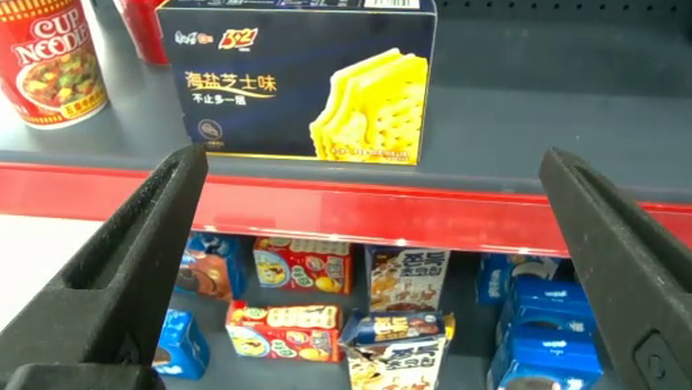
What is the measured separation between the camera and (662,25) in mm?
486

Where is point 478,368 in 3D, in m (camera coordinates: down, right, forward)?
(0.258, 0.197, 0.645)

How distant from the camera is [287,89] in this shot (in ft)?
0.955

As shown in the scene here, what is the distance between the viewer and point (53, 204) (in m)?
0.341

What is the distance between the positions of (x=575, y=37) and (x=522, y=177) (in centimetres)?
26.9

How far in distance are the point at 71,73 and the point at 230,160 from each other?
0.151 metres

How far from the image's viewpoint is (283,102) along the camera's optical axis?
0.979ft

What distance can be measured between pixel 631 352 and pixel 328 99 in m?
0.237

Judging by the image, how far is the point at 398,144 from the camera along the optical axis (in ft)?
1.022

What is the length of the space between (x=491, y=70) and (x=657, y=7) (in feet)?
0.835

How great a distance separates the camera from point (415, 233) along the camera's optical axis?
0.320 m

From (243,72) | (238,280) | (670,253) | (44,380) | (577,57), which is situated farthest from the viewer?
(238,280)

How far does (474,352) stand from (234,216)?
49.2 centimetres

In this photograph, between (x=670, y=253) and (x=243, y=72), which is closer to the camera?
(x=670, y=253)

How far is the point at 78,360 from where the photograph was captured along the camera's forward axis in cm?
6.5

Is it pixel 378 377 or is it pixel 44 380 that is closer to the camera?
pixel 44 380

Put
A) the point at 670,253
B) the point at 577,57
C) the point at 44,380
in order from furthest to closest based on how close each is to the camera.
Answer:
the point at 577,57 > the point at 670,253 > the point at 44,380

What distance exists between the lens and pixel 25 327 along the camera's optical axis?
69 millimetres

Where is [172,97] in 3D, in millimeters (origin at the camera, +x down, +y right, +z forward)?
(-90, -160, 389)

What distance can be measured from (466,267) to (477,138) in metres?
0.460

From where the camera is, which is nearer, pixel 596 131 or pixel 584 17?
pixel 596 131

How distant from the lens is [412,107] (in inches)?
11.47

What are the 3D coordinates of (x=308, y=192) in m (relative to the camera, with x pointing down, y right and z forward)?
(-0.002, -0.027, 0.314)
